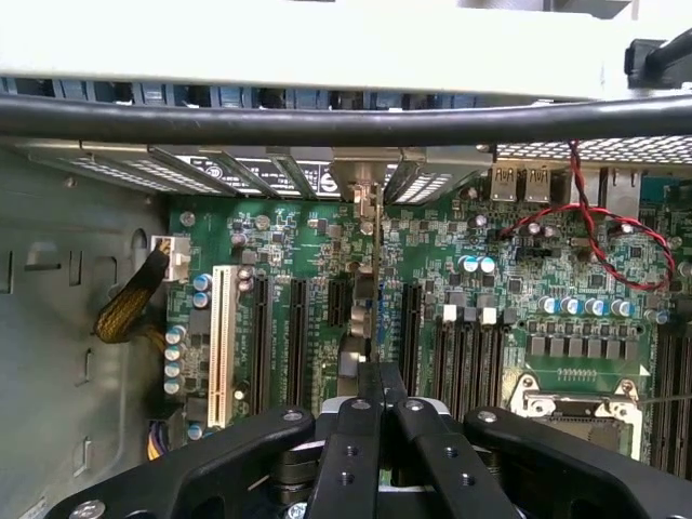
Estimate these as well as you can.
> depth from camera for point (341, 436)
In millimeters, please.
About 97 mm.
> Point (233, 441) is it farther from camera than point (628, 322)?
no
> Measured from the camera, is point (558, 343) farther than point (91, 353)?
yes
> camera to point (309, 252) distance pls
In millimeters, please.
The camera is 237 mm from point (309, 252).
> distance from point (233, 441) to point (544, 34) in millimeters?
107 mm
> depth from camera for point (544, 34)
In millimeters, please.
83 mm, roughly.
